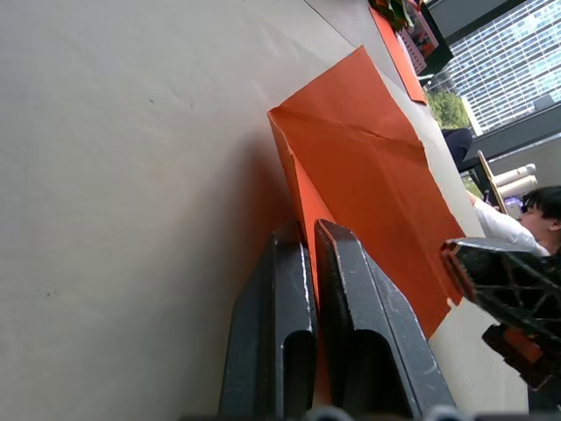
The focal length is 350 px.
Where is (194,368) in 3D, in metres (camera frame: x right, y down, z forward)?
(-0.021, 0.038, 0.082)

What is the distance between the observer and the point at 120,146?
0.090 m

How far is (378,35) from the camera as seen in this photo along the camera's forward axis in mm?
526

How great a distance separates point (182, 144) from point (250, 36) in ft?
0.303

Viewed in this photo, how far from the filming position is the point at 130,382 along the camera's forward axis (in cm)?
7.1

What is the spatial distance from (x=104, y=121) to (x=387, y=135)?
0.126 m

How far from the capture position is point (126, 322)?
0.247 feet

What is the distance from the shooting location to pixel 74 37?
9.1 centimetres

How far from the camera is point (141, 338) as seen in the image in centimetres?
7.6

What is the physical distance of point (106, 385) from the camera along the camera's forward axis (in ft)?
0.224

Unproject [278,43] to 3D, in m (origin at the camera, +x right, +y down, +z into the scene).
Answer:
(-0.001, -0.093, 0.194)

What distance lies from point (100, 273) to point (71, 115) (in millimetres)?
39

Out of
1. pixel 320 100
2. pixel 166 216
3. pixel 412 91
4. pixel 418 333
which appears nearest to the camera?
pixel 418 333

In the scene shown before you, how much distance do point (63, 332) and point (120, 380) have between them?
0.015 metres

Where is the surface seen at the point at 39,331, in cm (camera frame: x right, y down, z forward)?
(-4.5, 2.3, 6.4)

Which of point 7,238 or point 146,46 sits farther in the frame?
point 146,46

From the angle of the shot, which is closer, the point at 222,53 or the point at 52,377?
the point at 52,377

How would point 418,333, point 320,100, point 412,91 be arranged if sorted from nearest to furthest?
point 418,333 → point 320,100 → point 412,91

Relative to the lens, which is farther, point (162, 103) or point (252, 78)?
point (252, 78)

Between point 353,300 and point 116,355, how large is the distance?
0.166 ft

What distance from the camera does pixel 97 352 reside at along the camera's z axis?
0.069 meters

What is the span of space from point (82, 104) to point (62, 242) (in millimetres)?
36

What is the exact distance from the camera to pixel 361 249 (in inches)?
3.01
